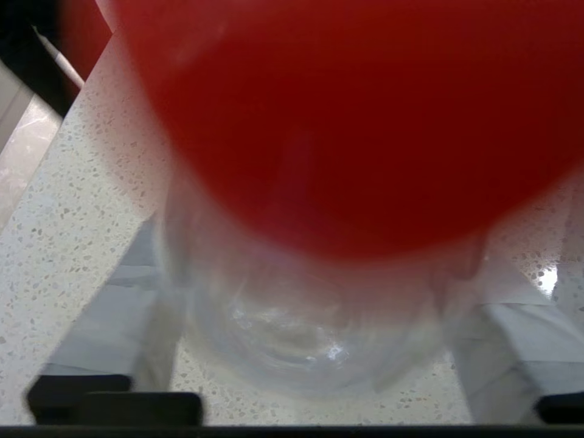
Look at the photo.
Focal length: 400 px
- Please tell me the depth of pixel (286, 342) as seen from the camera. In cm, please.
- 22.0 cm
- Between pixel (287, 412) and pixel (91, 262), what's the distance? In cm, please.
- 15.0 cm
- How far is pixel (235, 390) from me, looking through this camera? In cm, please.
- 21.6 cm
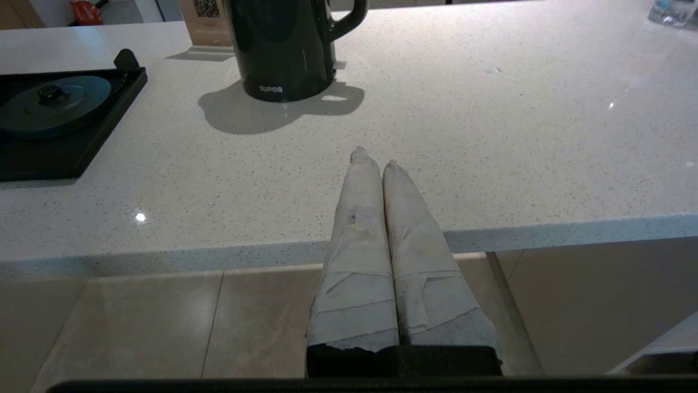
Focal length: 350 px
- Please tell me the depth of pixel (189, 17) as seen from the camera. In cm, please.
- 59.2 cm
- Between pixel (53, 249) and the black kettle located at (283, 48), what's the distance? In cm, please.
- 32.8 cm
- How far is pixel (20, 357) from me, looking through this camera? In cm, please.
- 102.4 cm
